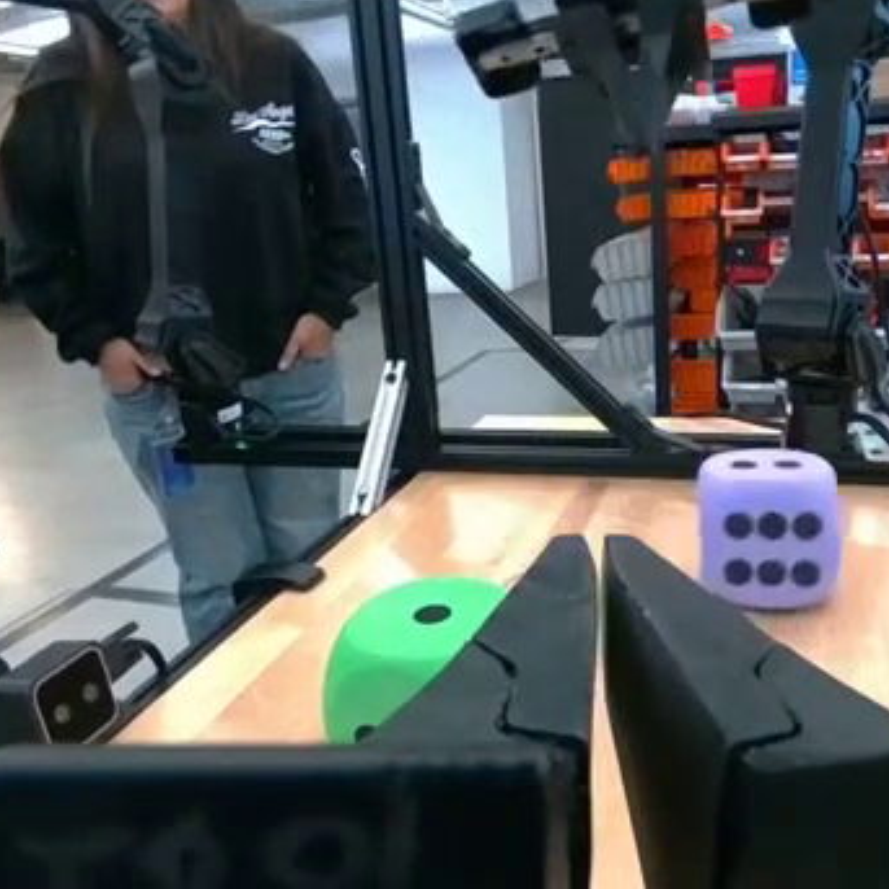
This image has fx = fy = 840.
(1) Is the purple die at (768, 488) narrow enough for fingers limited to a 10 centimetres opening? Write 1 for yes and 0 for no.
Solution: 1
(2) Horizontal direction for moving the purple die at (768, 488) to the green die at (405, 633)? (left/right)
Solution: left
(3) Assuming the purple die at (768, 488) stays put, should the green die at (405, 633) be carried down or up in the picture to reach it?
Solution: up
